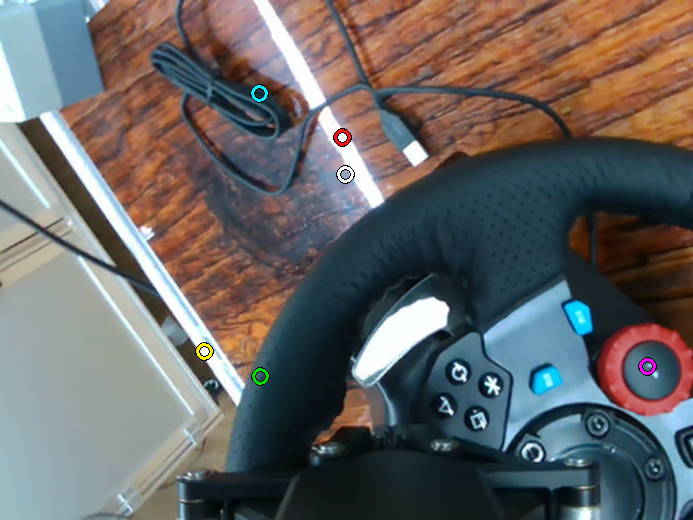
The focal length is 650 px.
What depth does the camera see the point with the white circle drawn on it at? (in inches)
17.5 inches

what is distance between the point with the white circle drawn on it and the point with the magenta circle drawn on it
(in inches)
10.1 inches

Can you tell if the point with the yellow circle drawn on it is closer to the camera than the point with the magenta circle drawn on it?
no

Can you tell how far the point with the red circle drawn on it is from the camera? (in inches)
16.9 inches

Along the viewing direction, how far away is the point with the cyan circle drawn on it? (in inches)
17.1 inches

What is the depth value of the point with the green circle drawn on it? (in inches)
9.5 inches

